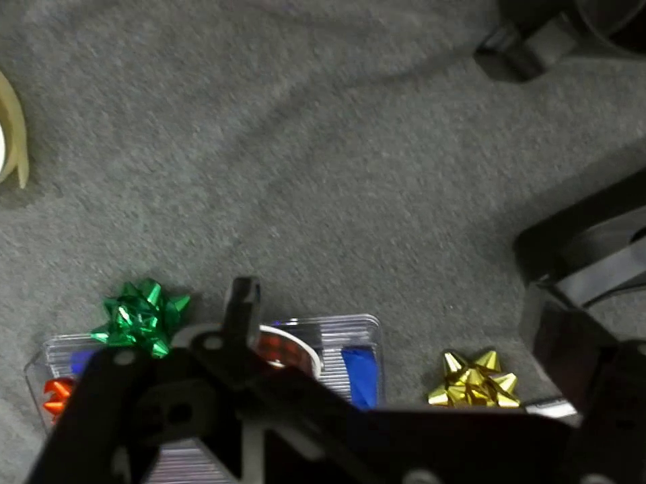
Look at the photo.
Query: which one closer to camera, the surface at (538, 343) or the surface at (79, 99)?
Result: the surface at (538, 343)
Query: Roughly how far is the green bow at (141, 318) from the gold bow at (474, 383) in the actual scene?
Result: approximately 23.9 cm
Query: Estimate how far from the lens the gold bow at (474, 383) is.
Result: approximately 35.9 cm
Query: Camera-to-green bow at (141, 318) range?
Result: approximately 33.3 cm
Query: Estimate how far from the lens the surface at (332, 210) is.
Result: approximately 33.2 cm
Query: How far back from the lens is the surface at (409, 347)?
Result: approximately 37.0 cm
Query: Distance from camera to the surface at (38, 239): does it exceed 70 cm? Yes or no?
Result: no
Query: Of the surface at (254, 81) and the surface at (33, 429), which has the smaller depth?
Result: the surface at (254, 81)
